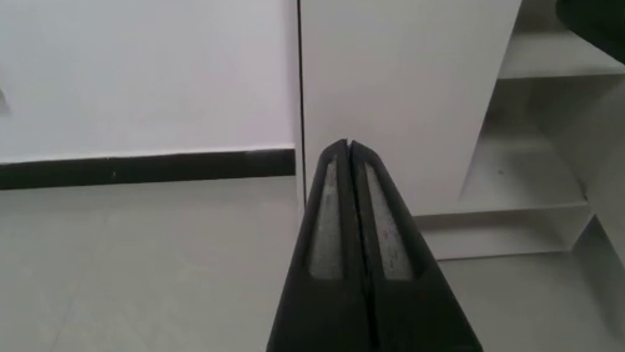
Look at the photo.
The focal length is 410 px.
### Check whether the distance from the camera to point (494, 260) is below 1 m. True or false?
True

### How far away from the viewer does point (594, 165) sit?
Around 0.565 m

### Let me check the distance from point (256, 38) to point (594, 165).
Around 0.526 m

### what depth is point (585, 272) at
Around 0.655 m

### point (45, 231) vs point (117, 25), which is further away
Point (45, 231)

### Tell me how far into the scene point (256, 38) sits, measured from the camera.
Around 0.619 m

